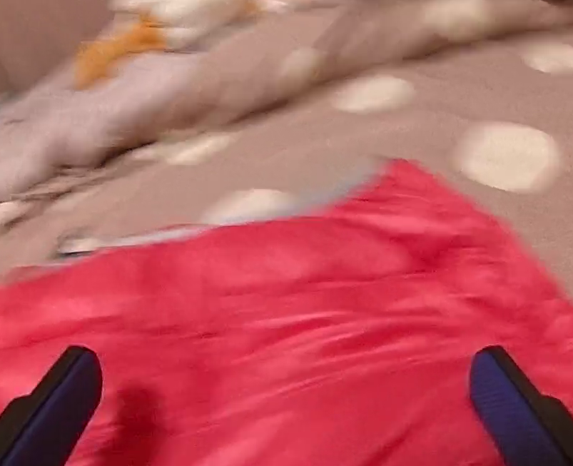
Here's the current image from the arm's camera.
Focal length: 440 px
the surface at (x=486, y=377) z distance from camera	99 mm
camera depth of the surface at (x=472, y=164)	278 mm
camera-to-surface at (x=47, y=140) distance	583 mm
